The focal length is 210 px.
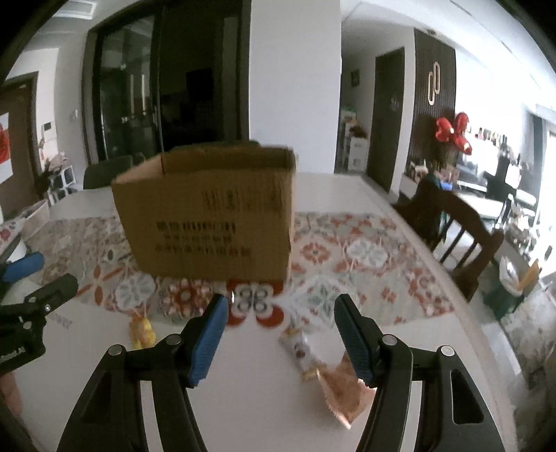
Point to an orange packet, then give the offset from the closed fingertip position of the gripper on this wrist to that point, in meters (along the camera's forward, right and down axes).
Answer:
(344, 393), offset (0.007, 0.050, 0.089)

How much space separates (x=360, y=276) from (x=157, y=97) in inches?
69.83

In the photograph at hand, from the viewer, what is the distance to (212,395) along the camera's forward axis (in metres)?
0.154

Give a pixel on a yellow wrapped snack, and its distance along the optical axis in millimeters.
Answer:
(141,334), 181 millimeters

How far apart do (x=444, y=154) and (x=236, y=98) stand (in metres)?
2.374

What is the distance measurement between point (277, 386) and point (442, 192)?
2.096ft

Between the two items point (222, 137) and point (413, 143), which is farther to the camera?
point (413, 143)

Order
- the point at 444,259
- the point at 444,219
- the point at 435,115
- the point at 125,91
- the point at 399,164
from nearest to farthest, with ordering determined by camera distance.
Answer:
the point at 444,259 → the point at 444,219 → the point at 125,91 → the point at 435,115 → the point at 399,164

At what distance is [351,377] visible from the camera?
0.141 m

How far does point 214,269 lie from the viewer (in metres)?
0.268

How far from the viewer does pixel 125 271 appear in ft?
0.939

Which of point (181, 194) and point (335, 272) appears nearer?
point (181, 194)

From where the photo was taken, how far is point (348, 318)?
8.8cm

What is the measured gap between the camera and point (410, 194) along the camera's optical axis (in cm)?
204.1

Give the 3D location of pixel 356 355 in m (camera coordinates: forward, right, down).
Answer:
(0.076, 0.031, 0.048)

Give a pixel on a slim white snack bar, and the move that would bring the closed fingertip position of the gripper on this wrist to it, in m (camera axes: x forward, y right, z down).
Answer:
(299, 351), offset (0.062, 0.017, 0.074)

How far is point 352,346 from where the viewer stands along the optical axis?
81 mm

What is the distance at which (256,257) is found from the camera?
0.253m

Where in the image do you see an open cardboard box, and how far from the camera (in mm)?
(209,215), 221 mm

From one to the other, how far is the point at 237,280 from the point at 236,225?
0.092 metres

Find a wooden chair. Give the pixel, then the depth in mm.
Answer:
(463,212), 405 mm

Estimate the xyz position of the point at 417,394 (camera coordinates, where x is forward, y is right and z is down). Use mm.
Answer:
(142, 140, 159)
